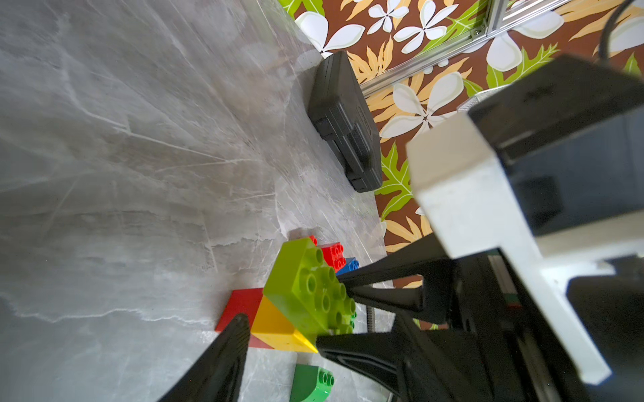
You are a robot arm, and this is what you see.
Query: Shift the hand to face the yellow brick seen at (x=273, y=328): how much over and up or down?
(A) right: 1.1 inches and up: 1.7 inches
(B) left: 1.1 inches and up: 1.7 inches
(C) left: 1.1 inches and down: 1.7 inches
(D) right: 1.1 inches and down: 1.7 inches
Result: (C) left: 1.1 inches and down: 1.7 inches
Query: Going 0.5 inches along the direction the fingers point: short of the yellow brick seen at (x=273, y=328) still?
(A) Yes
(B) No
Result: (A) Yes
